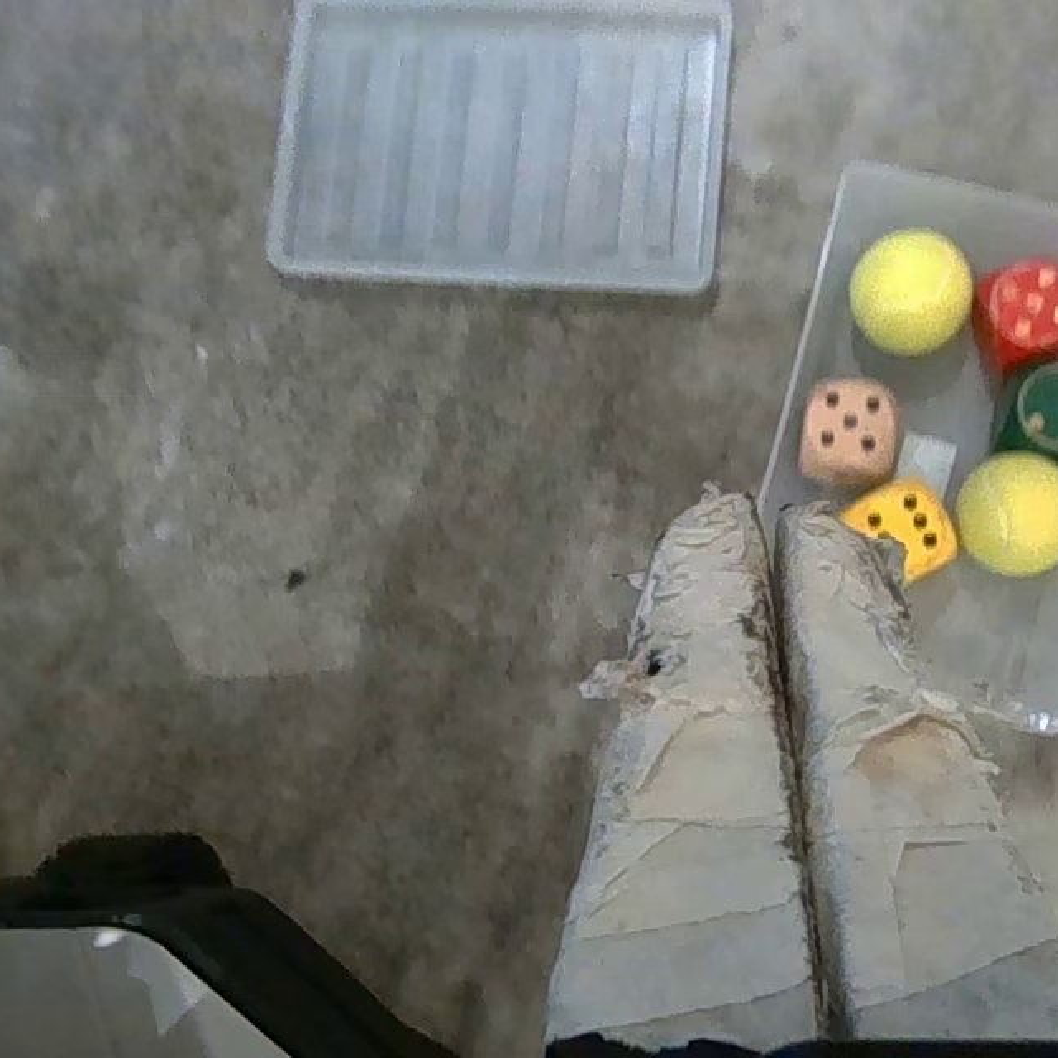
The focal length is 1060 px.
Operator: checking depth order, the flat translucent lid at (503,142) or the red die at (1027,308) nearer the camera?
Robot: The red die
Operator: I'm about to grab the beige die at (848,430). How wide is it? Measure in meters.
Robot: 0.055m
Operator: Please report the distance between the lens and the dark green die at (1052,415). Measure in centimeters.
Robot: 56.0cm
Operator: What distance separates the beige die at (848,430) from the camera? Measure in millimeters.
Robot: 572mm
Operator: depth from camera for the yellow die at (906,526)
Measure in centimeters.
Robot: 56.2cm
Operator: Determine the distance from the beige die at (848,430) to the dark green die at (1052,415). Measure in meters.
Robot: 0.107m
